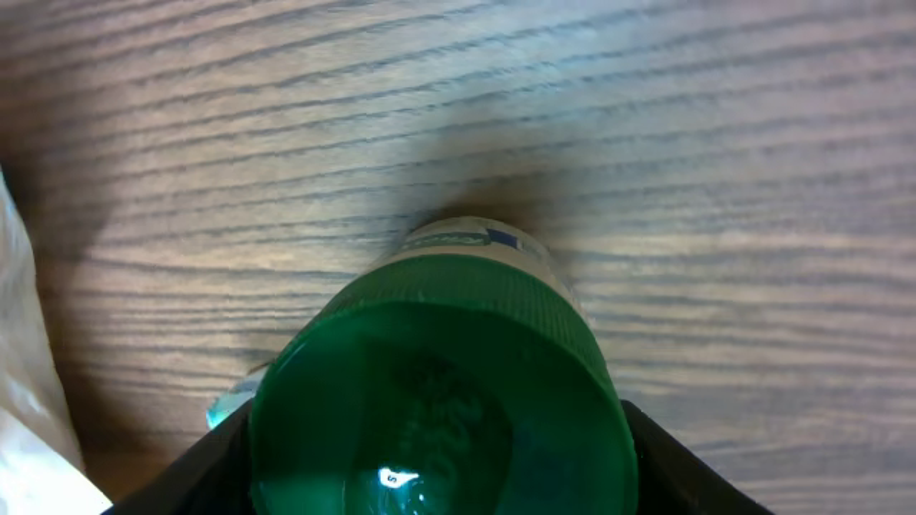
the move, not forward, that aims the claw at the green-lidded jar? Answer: 0.2 cm left, 2.0 cm up.
